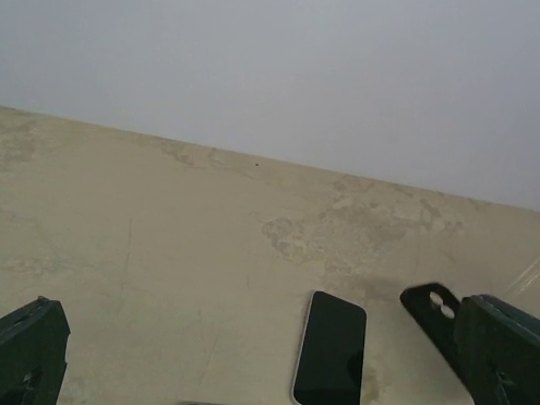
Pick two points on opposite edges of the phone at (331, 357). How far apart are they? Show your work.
Physical size ≈ 7.1 cm
Endpoints: (301, 351), (363, 364)
Apparent size = √((363 - 301)² + (364 - 351)²) = 63 px
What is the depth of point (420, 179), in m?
0.794
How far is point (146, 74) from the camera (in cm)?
63.2
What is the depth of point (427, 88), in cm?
67.6
